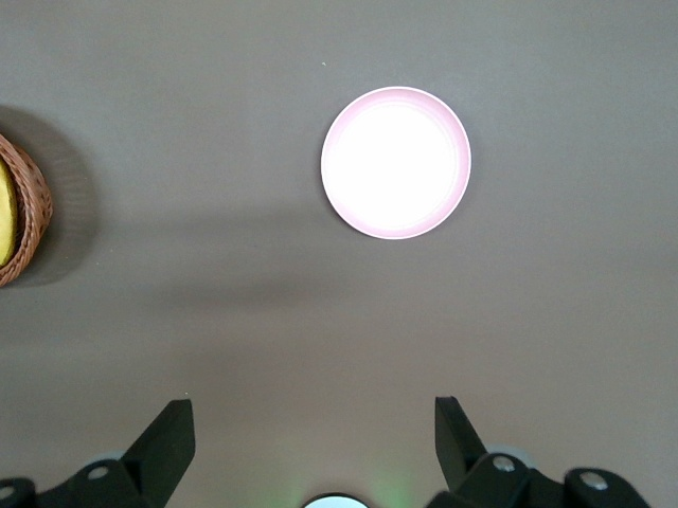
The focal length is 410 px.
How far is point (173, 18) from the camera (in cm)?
51.7
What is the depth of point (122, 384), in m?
0.64
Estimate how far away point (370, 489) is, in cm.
68.5
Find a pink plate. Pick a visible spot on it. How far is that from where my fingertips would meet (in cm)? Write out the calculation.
Where the fingertips would meet: at (314, 404), depth ≈ 16.4 cm
Pink plate: at (396, 150), depth ≈ 54.8 cm
Forward = object depth − fingertip depth = 54.8 − 16.4 = 38.4 cm
Right of the fingertips ≈ 8.5 cm
Down from the fingertips ≈ -20.0 cm
Distance = √(forward² + right² + down²) = √(38.4² + 8.5² + (-20.0)²) = 44.1 cm
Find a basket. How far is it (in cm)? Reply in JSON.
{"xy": [34, 196], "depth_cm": 50.1}
